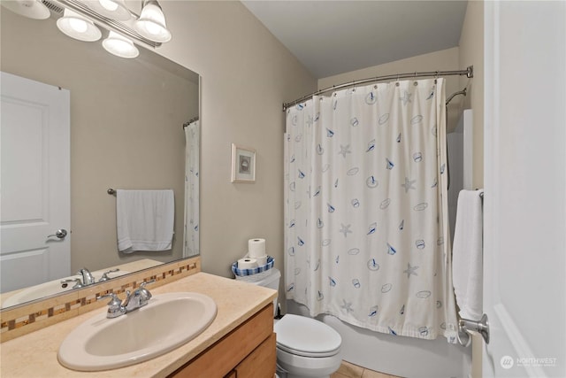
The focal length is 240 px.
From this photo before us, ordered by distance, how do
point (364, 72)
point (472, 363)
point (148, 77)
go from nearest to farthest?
point (148, 77)
point (472, 363)
point (364, 72)

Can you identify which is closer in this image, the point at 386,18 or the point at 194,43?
the point at 194,43

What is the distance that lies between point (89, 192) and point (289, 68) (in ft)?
6.64

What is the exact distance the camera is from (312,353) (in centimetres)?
132

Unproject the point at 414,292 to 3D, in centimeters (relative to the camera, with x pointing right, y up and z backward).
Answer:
(89, -70, -165)

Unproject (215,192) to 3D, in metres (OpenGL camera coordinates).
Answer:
(-0.43, -0.02, -1.56)

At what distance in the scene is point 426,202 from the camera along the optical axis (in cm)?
162

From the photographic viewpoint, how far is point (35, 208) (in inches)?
33.5

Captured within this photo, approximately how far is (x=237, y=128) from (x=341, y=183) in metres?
0.88

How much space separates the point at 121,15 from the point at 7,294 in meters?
1.09

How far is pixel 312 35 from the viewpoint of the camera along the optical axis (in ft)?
6.95

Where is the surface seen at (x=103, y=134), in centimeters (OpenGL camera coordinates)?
(-76, 23, -104)

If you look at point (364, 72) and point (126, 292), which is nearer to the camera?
point (126, 292)

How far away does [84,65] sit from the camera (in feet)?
3.21

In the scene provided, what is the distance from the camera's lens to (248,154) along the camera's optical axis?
1826mm

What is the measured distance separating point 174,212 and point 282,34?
5.78ft

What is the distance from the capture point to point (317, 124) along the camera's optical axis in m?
2.01

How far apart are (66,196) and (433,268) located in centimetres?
200

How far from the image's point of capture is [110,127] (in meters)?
1.06

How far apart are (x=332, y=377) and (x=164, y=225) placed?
159 cm

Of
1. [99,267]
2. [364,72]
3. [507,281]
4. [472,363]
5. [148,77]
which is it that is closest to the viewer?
[507,281]

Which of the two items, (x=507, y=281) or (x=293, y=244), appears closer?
(x=507, y=281)

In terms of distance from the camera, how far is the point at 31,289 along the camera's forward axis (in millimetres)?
836
